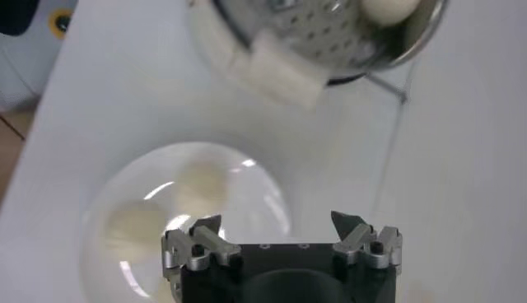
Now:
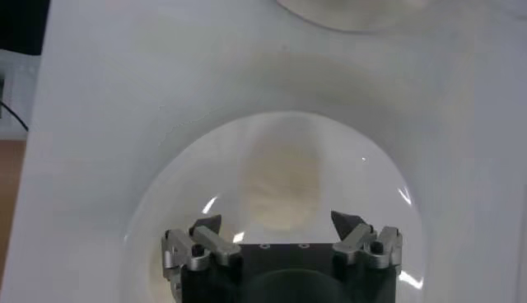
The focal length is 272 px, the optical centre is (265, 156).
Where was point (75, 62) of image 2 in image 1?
[72, 86]
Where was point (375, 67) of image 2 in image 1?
[281, 119]
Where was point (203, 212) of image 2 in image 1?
[146, 198]
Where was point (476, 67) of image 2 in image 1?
[350, 129]
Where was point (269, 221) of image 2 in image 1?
[191, 210]
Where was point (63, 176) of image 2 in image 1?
[51, 161]
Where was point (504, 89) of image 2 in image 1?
[367, 146]
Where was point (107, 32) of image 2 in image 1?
[98, 69]
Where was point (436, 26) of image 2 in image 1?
[327, 98]
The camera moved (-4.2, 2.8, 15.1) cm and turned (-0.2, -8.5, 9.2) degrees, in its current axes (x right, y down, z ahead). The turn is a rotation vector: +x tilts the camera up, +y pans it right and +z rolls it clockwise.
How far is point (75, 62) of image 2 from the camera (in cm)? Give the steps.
In image 1: (72, 86)
Lens distortion: small
Without the rotation = (72, 86) rotated by (0.2, 8.5, -9.2) degrees = (119, 117)
Parallax in y = 117 - 62 = 55 px
Pixels from centre = 117 - 156 = -39 px
Depth = (focal length × move down - pixels from centre × move ahead) / parallax = (272 × 2.8 - (-39) × 15.1) / 55 = (761.6 - (-588.9)) / 55 = 1350.5 / 55 = 24.6 cm
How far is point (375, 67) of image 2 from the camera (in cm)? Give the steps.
In image 1: (281, 119)
Lens distortion: small
Without the rotation = (281, 119) rotated by (0.2, 8.5, -9.2) degrees = (316, 112)
Parallax in x = 316 - 375 = -59 px
Pixels from centre = 316 - 265 = 51 px
Depth = (focal length × move right - pixels from centre × move ahead) / parallax = (272 × (-4.2) - 51 × 15.1) / (-59) = (-1142.4 - 770.1) / (-59) = -1912.5 / (-59) = 32.4 cm
